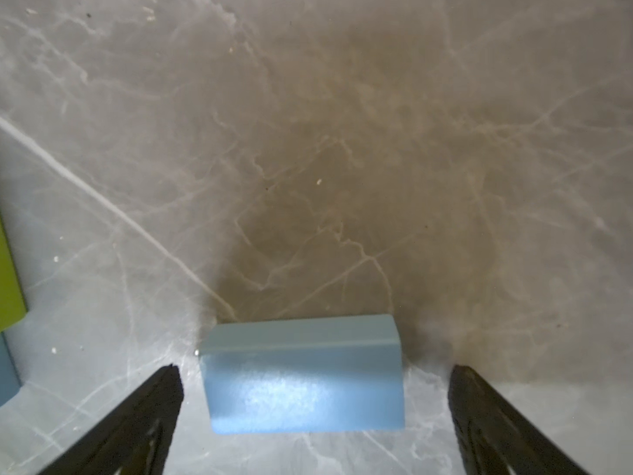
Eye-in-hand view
1. How far from the camera would you say the light blue block at x=292, y=375 is?
8.9cm.
2. The light blue block at x=292, y=375, length end to end?
6.1cm.
